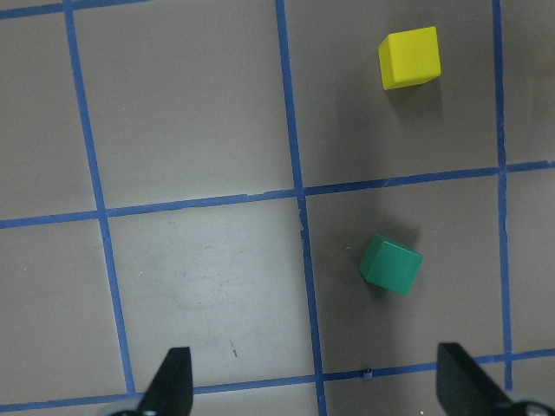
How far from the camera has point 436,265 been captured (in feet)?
1.613

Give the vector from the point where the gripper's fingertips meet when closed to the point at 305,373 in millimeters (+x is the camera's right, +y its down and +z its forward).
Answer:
(20, 151, 349)

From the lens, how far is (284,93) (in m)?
0.465

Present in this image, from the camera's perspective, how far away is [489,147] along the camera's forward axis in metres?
0.474

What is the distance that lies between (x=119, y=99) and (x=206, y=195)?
0.149 m

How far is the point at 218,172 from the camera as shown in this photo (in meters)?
0.476

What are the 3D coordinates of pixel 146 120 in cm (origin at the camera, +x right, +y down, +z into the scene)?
(-15.5, -10.3, 46.8)

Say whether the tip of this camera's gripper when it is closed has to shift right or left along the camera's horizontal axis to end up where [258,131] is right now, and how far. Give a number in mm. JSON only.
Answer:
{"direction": "left", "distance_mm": 37}

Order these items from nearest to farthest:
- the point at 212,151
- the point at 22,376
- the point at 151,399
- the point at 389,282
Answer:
the point at 151,399
the point at 389,282
the point at 212,151
the point at 22,376

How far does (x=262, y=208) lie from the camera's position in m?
0.481

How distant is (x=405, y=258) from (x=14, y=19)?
51.4cm

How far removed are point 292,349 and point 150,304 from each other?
7.30 inches

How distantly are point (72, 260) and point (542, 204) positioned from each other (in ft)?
1.877

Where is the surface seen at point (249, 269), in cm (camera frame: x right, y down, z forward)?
(-3.7, 7.4, 49.1)

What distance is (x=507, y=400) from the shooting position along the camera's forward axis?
111mm

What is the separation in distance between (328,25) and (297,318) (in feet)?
1.142

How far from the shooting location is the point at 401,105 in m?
0.467

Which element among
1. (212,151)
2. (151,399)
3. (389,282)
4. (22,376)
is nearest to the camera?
(151,399)

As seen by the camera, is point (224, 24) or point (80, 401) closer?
point (224, 24)

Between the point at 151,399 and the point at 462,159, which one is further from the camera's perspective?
the point at 462,159

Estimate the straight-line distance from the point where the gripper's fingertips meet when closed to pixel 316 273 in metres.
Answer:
0.334

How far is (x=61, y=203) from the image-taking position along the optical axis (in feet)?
1.573

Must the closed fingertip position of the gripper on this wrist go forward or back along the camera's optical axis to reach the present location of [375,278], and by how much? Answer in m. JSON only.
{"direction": "forward", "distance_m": 0.280}

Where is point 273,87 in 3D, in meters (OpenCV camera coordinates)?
(-0.007, -0.140, 0.464)

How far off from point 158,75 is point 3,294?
0.329 meters

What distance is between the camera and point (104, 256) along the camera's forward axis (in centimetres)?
48.8

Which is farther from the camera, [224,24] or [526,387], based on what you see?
[526,387]
